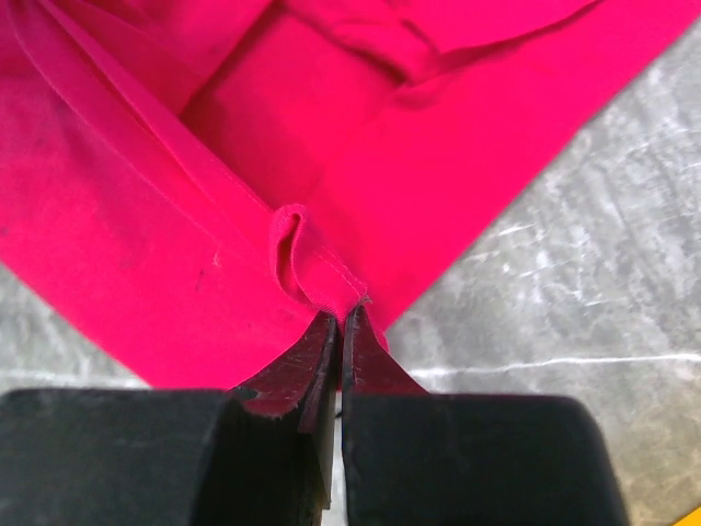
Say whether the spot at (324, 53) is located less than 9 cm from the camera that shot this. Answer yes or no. No.
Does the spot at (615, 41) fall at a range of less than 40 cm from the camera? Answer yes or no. Yes.
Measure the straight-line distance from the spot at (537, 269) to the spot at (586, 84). 9.5 cm.
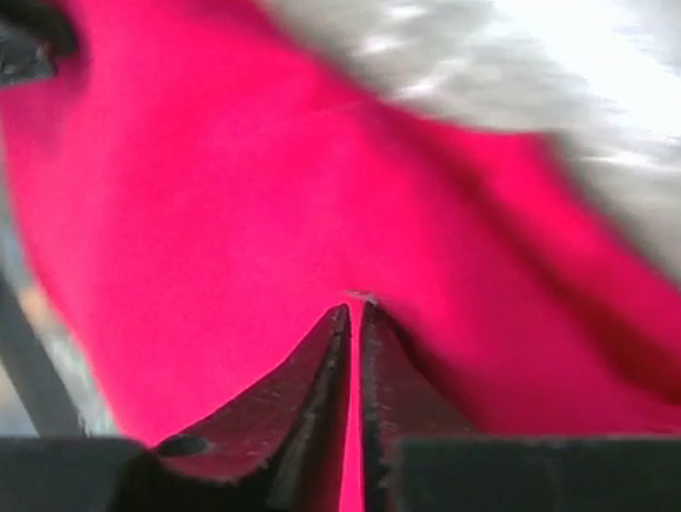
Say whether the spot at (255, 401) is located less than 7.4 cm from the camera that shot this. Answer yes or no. No.
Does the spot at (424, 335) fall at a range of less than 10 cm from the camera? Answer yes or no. No.
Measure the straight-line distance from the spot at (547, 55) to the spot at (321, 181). 6.1 cm.
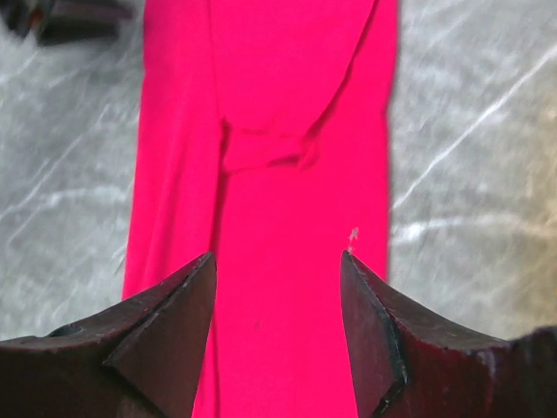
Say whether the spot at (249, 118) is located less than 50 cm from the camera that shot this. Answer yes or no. Yes.
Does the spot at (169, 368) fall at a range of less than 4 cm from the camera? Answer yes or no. No.
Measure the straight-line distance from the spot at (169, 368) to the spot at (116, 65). 40.8 cm.
